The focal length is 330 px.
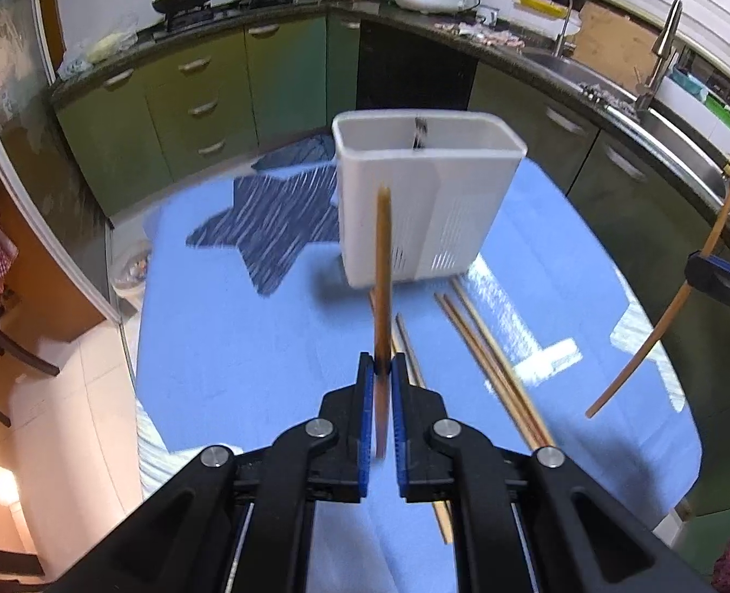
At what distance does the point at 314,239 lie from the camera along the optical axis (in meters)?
0.36

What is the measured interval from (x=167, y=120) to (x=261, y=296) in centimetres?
134.1

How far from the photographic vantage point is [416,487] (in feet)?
0.21

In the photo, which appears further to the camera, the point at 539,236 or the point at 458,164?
the point at 539,236

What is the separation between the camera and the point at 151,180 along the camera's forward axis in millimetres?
1295

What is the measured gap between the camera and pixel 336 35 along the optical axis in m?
1.15

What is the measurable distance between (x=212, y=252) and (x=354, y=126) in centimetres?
22.1

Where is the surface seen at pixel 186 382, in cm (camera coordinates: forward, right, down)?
(26.9, -16.5, 8.0)

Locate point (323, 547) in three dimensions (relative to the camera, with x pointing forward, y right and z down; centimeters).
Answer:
(20.1, -3.4, 19.3)

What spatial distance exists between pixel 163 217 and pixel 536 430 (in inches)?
19.78

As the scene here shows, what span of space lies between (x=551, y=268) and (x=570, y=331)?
0.282 feet

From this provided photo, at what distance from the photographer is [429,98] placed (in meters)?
0.97

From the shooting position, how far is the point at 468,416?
0.26 m

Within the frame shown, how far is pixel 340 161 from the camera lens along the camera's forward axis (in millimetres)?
212

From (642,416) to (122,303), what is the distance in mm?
1551

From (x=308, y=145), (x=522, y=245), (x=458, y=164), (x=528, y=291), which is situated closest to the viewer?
(x=458, y=164)

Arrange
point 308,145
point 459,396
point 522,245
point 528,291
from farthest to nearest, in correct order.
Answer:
1. point 308,145
2. point 522,245
3. point 528,291
4. point 459,396

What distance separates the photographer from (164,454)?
0.23 metres

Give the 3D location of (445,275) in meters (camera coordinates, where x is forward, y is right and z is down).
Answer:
(0.342, 0.084, -0.022)

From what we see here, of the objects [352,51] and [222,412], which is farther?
[352,51]

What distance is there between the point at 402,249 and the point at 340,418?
0.22m

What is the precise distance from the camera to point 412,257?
304mm

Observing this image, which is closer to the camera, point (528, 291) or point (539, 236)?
point (528, 291)
